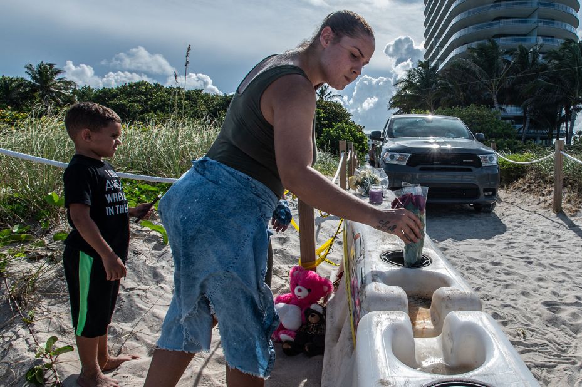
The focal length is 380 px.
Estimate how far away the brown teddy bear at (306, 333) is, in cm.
263.1
